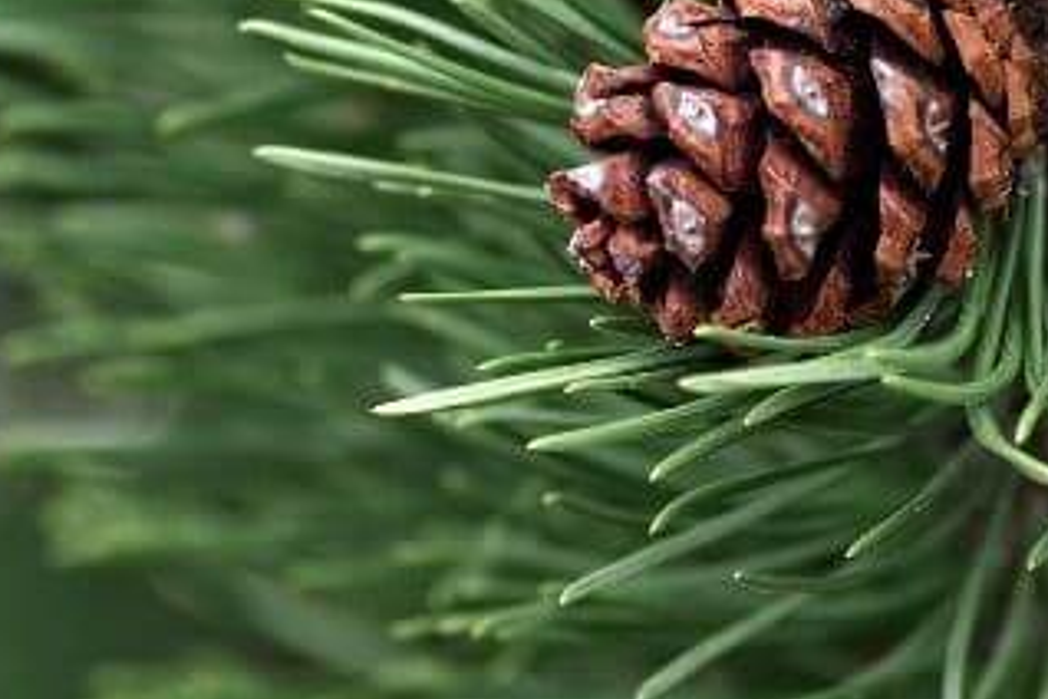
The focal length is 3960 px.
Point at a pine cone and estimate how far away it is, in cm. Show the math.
Location: (799, 143)
Endpoints: (571, 245), (1023, 44)
Size in pixels = √((1023 - 571)² + (245 - 44)²) = 495 px
True size ≈ 4.0 cm
Depth = focal length × true size / size in pixels = 3960 × 4.0 / 495 = 32.0 cm
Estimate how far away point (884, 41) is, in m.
0.322
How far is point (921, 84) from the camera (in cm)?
32.2
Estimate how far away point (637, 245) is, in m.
0.319
